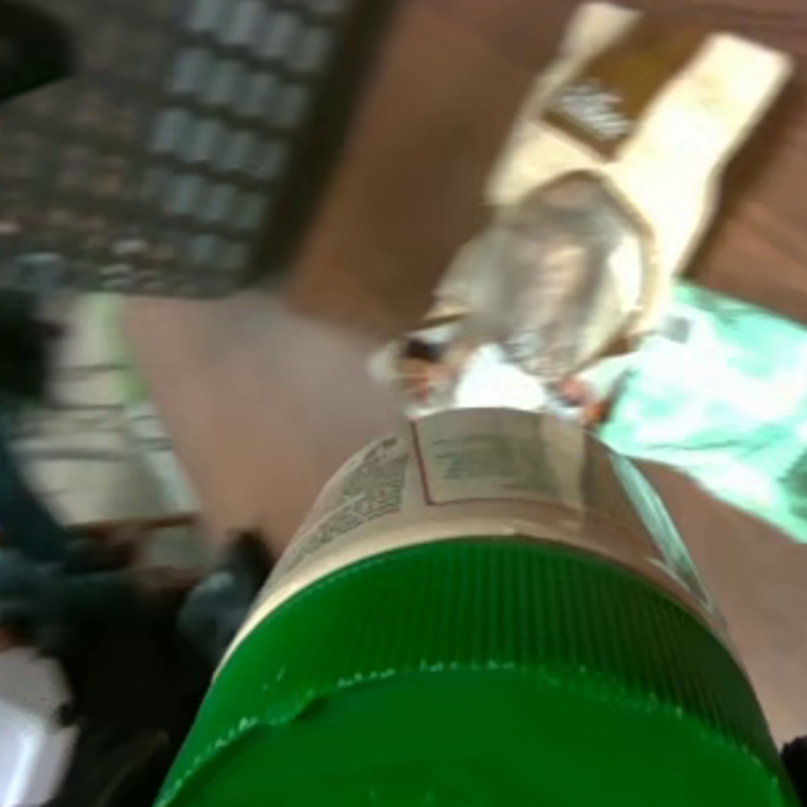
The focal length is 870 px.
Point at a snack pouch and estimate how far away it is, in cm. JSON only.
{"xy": [747, 398], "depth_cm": 32.1}
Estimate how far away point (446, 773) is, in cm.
7.1
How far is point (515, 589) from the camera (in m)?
0.079
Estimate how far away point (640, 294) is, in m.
0.370
